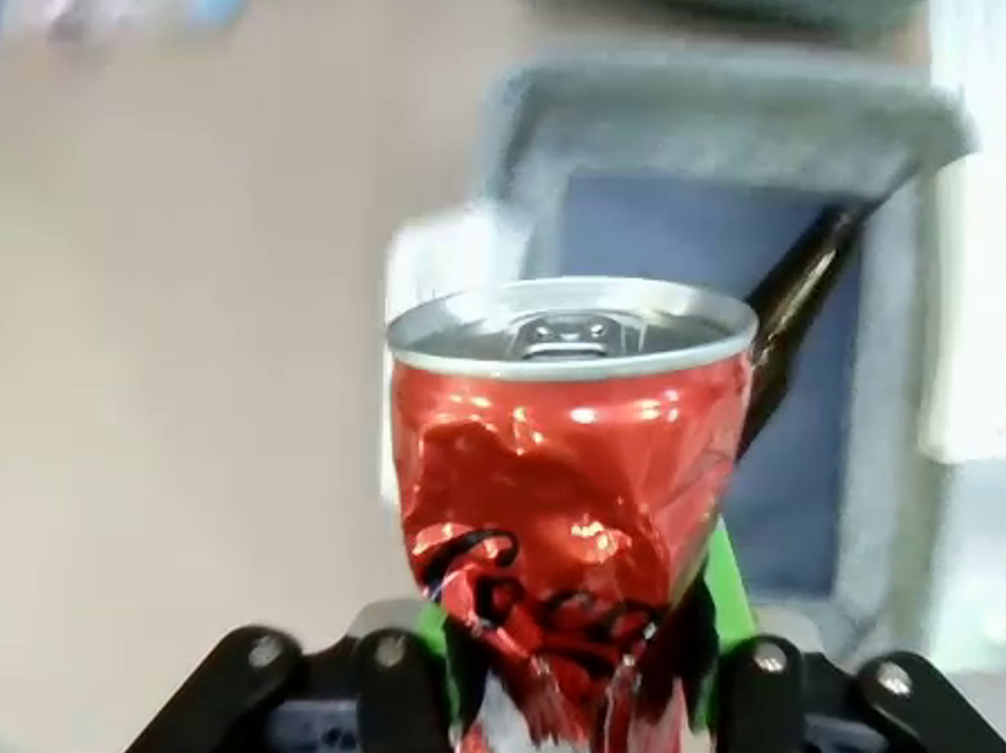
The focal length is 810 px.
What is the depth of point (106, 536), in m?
0.40
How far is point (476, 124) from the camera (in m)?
0.41
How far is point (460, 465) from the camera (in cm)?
11.6
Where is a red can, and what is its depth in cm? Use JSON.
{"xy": [567, 408], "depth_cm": 10.9}
